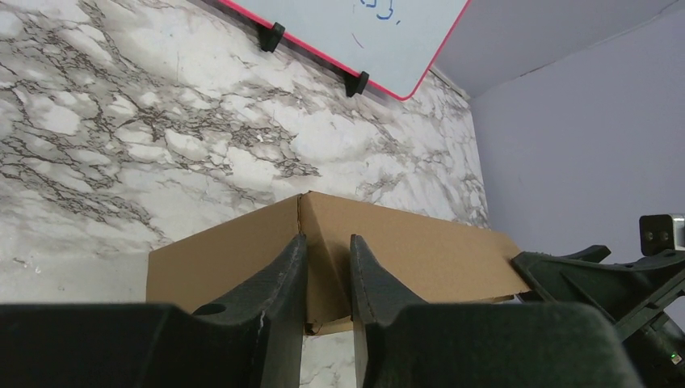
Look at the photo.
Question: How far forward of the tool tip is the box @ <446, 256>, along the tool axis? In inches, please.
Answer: About 1.1 inches, forward only.

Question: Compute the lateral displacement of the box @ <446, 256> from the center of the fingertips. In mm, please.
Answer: About 69 millimeters right.

